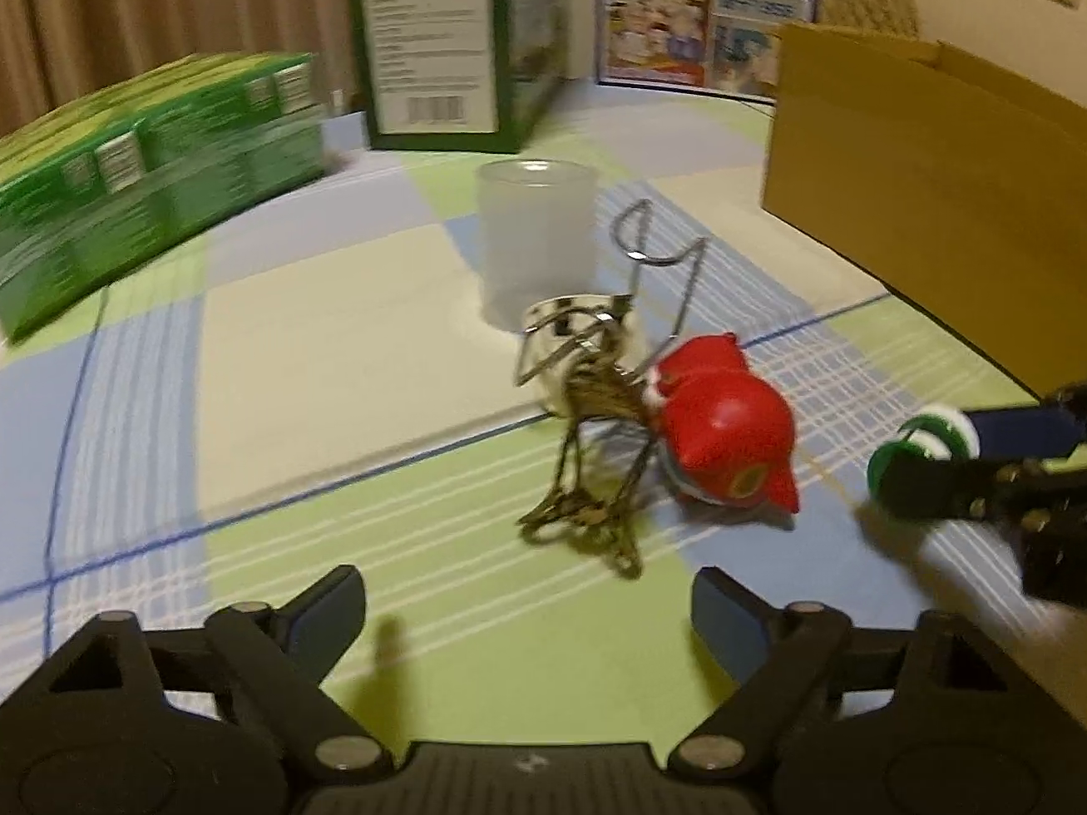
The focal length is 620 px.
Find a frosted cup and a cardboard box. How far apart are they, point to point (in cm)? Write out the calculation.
Frosted cup: at (536, 204), depth ≈ 23.8 cm
Cardboard box: at (1039, 182), depth ≈ 19.7 cm
Offset in the image plane ≈ 23.2 cm
Depth offset = 23.8 - 19.7 = 4.1 cm
Total distance = sqrt(offset in the image plane^2 + depth offset^2) = sqrt(23.2^2 + 4.1^2) = 23.6 cm
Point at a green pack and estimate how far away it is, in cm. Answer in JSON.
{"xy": [147, 160], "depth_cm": 30.5}
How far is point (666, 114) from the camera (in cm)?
52.4
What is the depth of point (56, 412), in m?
0.24
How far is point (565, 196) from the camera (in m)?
0.24
